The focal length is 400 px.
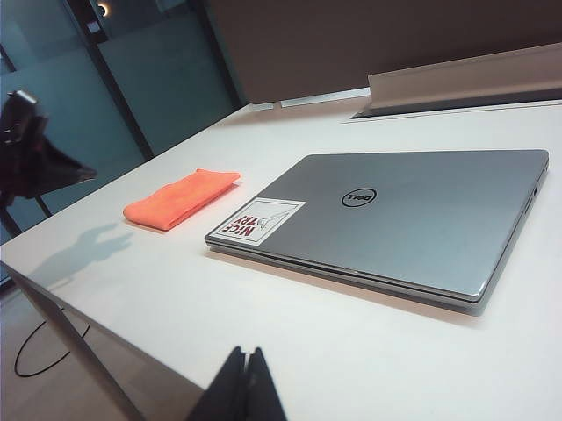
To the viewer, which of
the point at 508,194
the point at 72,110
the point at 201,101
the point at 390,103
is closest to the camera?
the point at 508,194

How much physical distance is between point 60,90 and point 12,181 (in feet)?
8.435

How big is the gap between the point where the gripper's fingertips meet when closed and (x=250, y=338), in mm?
255

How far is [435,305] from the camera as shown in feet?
1.002

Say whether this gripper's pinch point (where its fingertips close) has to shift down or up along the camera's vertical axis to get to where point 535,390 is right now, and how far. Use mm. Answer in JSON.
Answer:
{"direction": "down", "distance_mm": 66}

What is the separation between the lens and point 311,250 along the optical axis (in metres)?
0.390

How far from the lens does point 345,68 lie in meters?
0.875

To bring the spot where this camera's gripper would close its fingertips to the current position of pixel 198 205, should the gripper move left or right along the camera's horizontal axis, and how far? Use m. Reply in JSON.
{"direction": "left", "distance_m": 0.128}

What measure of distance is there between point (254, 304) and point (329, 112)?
597mm

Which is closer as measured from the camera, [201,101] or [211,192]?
[211,192]

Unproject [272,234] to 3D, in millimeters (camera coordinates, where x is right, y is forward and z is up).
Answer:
(-15, 440, -28)

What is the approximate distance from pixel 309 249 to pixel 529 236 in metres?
0.191

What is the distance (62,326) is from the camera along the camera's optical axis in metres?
0.916

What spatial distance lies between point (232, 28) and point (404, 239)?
0.847 m

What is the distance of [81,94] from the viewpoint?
9.018ft

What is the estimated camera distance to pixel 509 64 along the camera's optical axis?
645 millimetres

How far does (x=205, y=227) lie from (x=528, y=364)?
0.419m

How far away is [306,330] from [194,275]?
0.591 feet

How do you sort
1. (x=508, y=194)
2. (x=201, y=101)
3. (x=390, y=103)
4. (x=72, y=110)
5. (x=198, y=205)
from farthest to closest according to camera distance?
(x=201, y=101), (x=72, y=110), (x=390, y=103), (x=198, y=205), (x=508, y=194)

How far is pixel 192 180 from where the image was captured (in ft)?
2.370

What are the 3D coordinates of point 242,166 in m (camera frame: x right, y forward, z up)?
(-0.081, 0.747, 0.081)

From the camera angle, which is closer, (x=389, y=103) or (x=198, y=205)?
(x=198, y=205)

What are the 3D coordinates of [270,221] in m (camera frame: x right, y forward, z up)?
(-0.018, 0.467, -0.014)

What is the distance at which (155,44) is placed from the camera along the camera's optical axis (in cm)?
314.6

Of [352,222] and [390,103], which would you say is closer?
[352,222]

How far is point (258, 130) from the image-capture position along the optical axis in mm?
938

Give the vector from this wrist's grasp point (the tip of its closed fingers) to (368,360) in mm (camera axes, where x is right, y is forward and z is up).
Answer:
(67, 186, -70)
